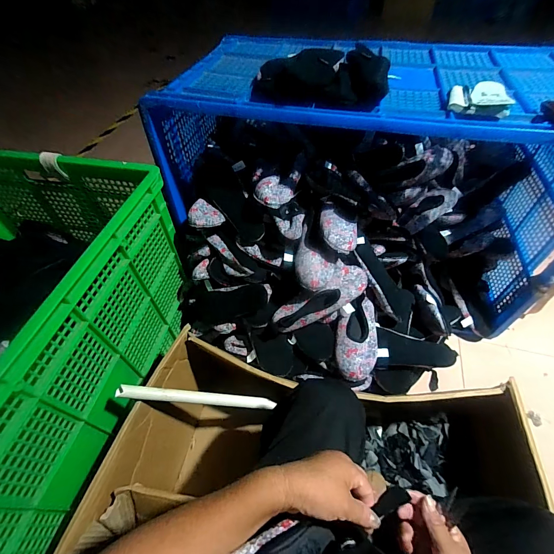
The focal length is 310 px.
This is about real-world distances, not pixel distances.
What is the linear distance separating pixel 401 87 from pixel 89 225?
942 mm

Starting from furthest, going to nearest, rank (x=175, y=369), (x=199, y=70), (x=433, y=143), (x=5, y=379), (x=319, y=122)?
(x=433, y=143) > (x=199, y=70) > (x=175, y=369) > (x=319, y=122) > (x=5, y=379)

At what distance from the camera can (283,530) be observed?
348mm

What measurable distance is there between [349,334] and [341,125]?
1.523 feet

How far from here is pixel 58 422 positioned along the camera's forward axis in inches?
21.43

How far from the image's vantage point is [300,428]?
0.461 m

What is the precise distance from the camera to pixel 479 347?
1019 millimetres

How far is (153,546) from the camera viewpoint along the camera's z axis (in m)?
0.303

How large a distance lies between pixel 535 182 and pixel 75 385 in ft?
4.164

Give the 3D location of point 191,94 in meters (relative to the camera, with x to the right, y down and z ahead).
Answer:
(-0.198, -0.421, 0.711)

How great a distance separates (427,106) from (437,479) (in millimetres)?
845

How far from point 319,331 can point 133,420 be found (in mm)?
448

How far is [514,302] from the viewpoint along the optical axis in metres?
0.900

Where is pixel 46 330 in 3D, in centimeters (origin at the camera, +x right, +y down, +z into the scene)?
(-36.1, 8.4, 48.3)

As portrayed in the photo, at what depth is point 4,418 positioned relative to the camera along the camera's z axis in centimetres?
44.9

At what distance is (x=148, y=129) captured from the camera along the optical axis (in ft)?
2.297

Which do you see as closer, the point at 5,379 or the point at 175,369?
the point at 5,379

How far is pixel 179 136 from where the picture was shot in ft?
2.685

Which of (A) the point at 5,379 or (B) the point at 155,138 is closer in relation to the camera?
(A) the point at 5,379

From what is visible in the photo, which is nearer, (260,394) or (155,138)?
(155,138)

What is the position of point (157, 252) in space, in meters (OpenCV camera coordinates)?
(-0.307, -0.064, 0.792)

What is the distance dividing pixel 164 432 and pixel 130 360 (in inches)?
7.27

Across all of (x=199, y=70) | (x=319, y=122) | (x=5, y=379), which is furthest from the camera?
(x=199, y=70)
